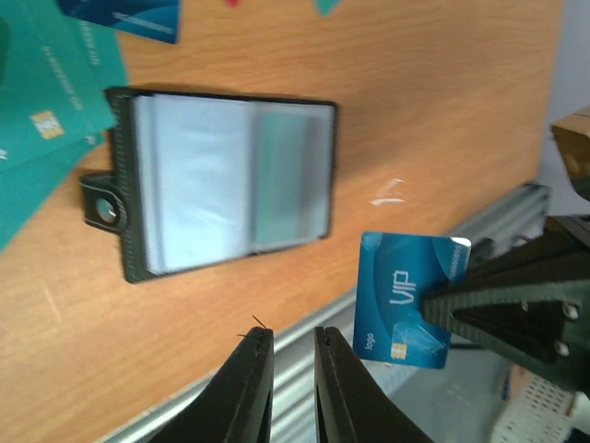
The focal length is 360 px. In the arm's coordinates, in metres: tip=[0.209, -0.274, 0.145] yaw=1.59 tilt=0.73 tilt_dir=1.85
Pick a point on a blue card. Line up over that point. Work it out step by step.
Blue card: at (402, 267)
Where the gripper would land: (137, 230)
Gap right in the image ~ 0.102 m
Gap up in the image ~ -0.016 m
Image right, in the arm's axes = (cos(yaw), sin(yaw)) = (cos(1.59), sin(1.59)) = (-0.019, 1.000)
Image up, in the arm's axes = (-sin(yaw), cos(yaw)) = (-1.000, -0.019)
Move = gap right * image right + gap up * image up = 0.102 * (-0.019, 1.000) + (-0.016) * (-1.000, -0.019) = (0.014, 0.102) m
Target = tip + move = (0.209, -0.274) + (0.014, 0.102) = (0.223, -0.172) m
Distance to move = sqrt(0.014**2 + 0.102**2) = 0.103 m
Lined up already (within 0.02 m)? 0.103 >= 0.02, so no
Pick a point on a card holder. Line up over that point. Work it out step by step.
Card holder: at (219, 179)
Where the gripper would land: (137, 230)
Gap right in the image ~ 0.047 m
Gap up in the image ~ 0.023 m
Image right, in the arm's axes = (cos(yaw), sin(yaw)) = (cos(1.59), sin(1.59)) = (-0.019, 1.000)
Image up, in the arm's axes = (-sin(yaw), cos(yaw)) = (-1.000, -0.019)
Move = gap right * image right + gap up * image up = 0.047 * (-0.019, 1.000) + 0.023 * (-1.000, -0.019) = (-0.024, 0.047) m
Target = tip + move = (0.209, -0.274) + (-0.024, 0.047) = (0.185, -0.227) m
Distance to move = sqrt((-0.024)**2 + 0.047**2) = 0.053 m
Lined up already (within 0.02 m)? 0.053 >= 0.02, so no
